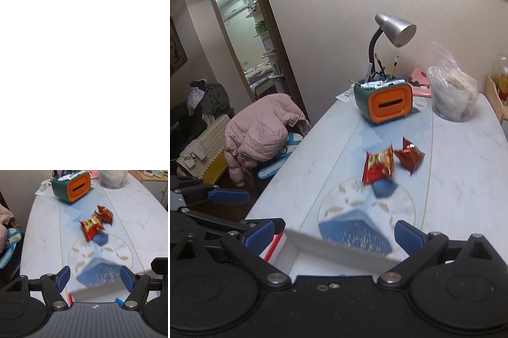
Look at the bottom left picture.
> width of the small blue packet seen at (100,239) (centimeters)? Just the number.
6.3
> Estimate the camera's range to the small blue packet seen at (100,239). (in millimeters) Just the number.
516
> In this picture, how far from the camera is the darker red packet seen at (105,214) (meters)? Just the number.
0.538
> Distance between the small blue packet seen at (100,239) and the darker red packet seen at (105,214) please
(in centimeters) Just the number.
11.7
